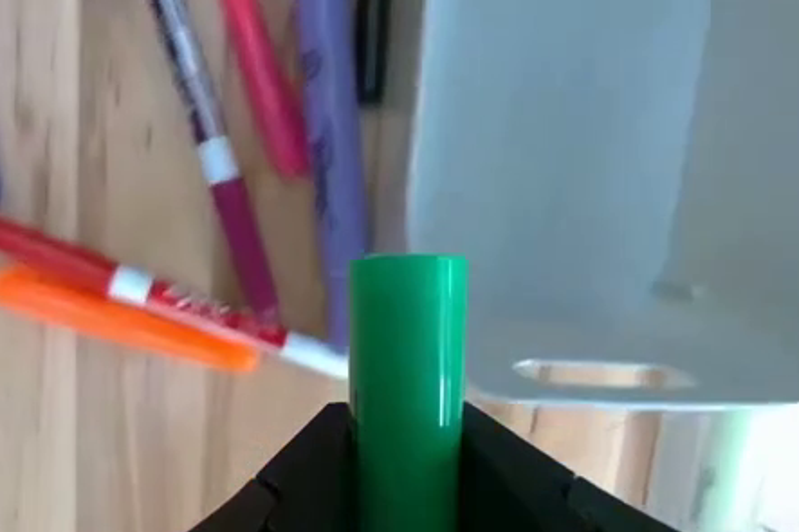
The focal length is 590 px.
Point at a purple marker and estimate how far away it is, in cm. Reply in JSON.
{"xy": [345, 240], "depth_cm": 19.6}
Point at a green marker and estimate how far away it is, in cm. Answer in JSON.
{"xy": [410, 289], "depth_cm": 7.9}
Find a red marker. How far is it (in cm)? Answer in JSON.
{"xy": [56, 258], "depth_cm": 18.1}
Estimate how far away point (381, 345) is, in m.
0.08
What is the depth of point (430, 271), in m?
0.08
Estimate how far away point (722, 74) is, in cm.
21.5
